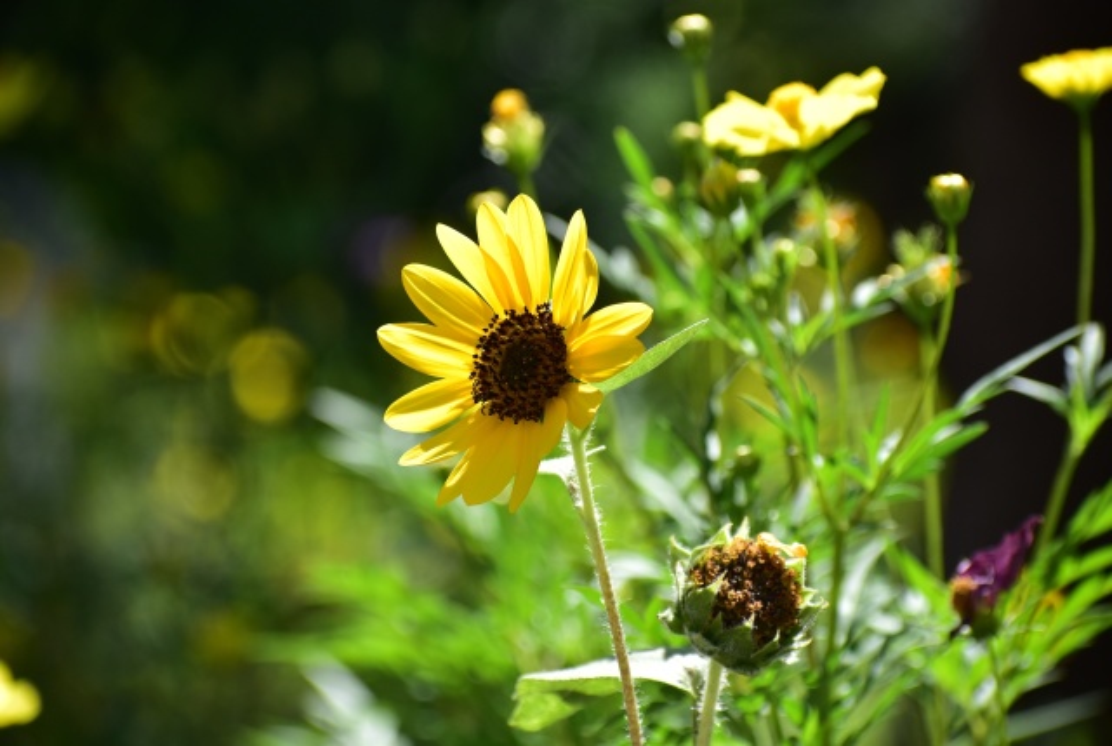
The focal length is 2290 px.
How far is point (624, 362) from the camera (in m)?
0.517
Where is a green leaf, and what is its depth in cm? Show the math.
Position in the image: (596, 682)
Edges: (515, 706), (702, 658)
Size in pixels = √((702 − 515)² + (706 − 658)²) = 193 px
Physical size ≈ 4.5 cm
Distance = focal length × physical size / size in pixels = 2290 × 4.5 / 193 = 53.4 cm
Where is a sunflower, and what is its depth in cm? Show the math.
Position in the image: (504, 352)
Edges: (449, 501), (577, 213)
Size in pixels = √((577 − 449)² + (501 − 213)²) = 315 px
Physical size ≈ 7.5 cm
Distance = focal length × physical size / size in pixels = 2290 × 7.5 / 315 = 54.5 cm
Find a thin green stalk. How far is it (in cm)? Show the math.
Position in the image: (923, 390)
Edges: (857, 519), (954, 226)
Size in pixels = √((954 − 857)² + (519 − 226)²) = 309 px
Physical size ≈ 7.4 cm
Distance = focal length × physical size / size in pixels = 2290 × 7.4 / 309 = 54.8 cm
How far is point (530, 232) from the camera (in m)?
0.529
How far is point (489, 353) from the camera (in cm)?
55.0
